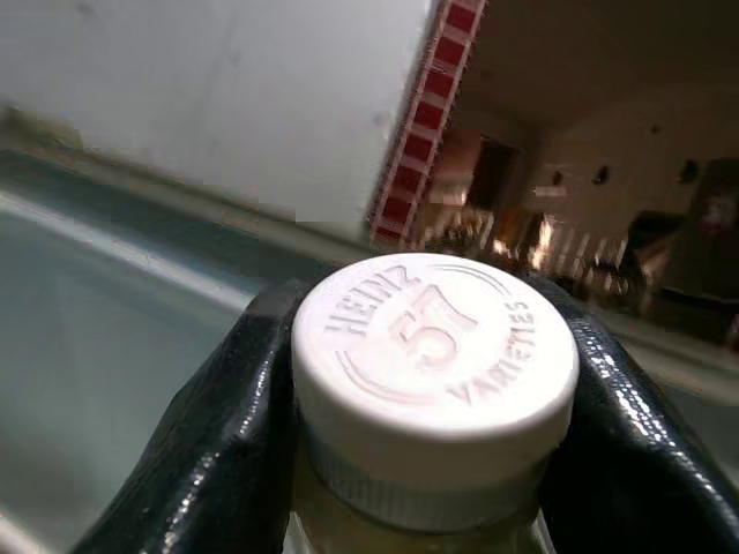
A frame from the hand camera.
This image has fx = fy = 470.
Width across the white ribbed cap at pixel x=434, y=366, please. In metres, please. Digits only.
0.035

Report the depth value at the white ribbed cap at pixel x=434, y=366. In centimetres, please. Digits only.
6.0

